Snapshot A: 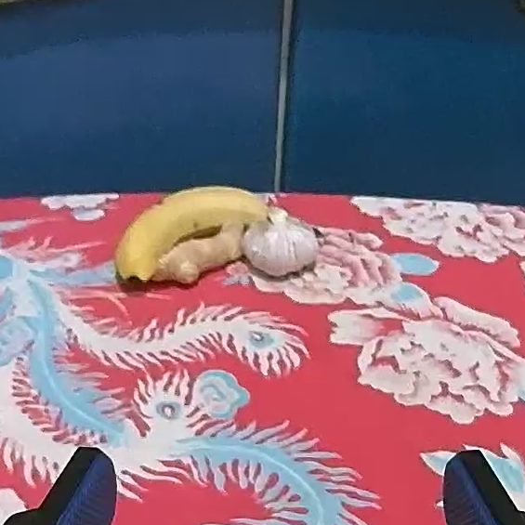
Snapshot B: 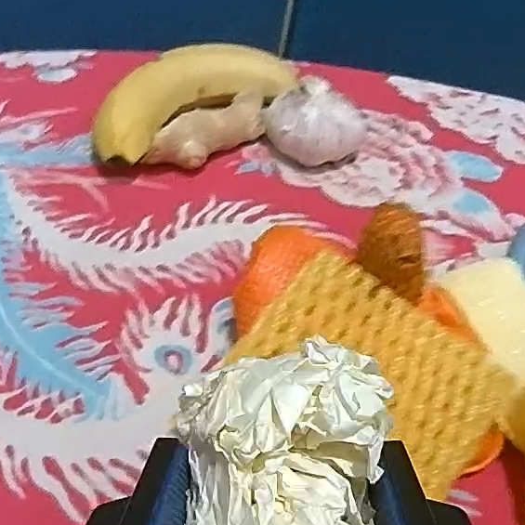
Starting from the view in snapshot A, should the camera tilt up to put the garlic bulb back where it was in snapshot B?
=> No.
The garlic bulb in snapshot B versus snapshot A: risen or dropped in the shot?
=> Risen.
